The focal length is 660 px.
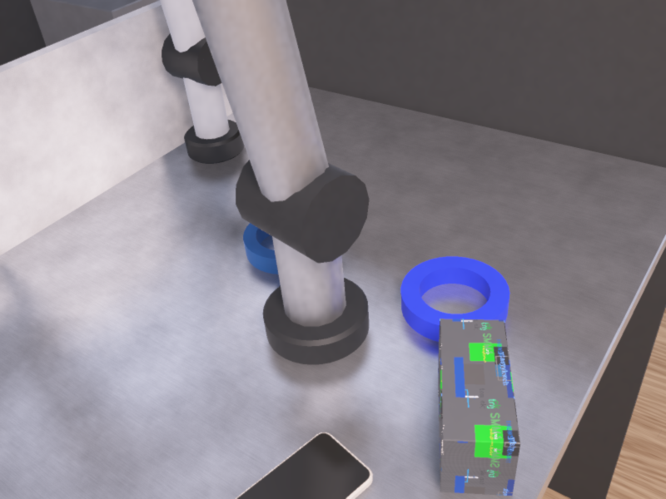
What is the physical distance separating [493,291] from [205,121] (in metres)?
0.520

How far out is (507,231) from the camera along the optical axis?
2.722ft

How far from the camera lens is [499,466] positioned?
523 mm

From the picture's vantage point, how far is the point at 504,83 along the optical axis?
0.991 metres

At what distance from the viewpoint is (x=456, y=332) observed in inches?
23.61

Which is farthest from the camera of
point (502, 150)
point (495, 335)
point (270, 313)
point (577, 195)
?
point (502, 150)

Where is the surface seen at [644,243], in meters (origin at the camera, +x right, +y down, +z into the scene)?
(0.372, -0.007, 0.791)

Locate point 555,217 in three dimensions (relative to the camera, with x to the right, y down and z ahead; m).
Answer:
(0.284, -0.041, 0.845)

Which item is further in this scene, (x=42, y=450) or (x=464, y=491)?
(x=42, y=450)

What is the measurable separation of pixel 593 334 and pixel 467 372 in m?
0.195

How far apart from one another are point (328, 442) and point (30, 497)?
0.871 ft

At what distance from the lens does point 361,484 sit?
1.828ft

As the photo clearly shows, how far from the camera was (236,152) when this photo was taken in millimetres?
1028

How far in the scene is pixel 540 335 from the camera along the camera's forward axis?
686 millimetres

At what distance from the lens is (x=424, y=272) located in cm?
74.3

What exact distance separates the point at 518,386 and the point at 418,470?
13.6 centimetres
